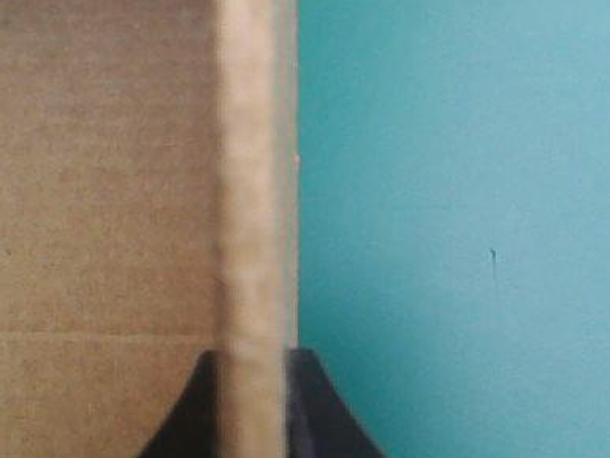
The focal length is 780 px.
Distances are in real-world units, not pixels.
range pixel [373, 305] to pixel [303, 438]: 24 cm
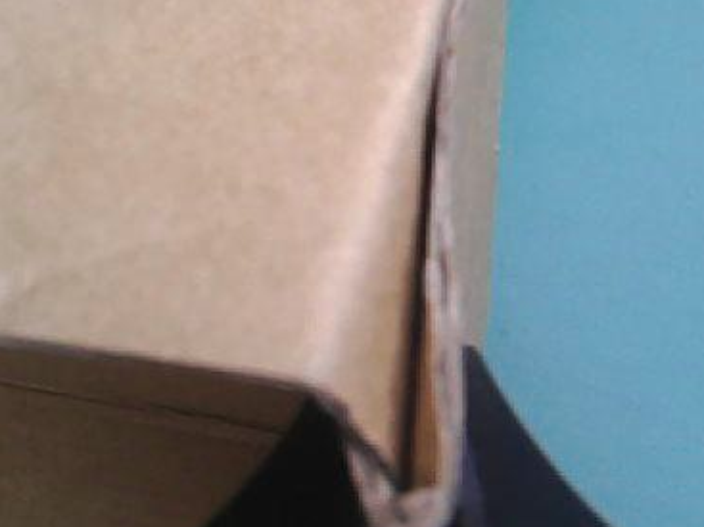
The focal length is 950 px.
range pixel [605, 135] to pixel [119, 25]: 27 cm
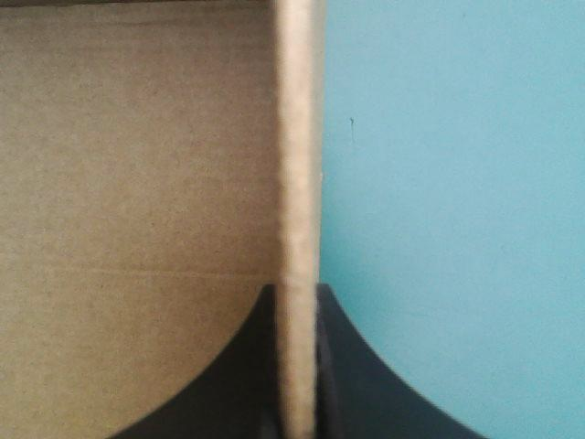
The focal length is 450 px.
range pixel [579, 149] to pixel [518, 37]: 7 cm
